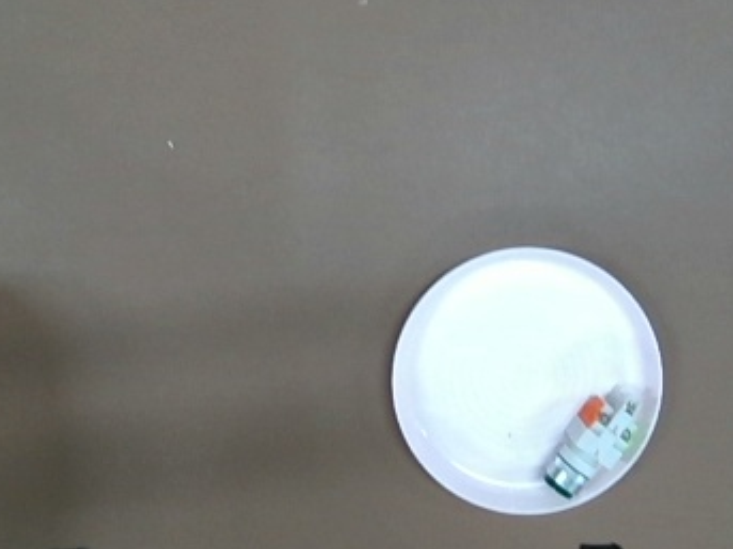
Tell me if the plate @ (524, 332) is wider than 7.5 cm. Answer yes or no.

yes

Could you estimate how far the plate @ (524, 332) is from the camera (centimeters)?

58.1 cm

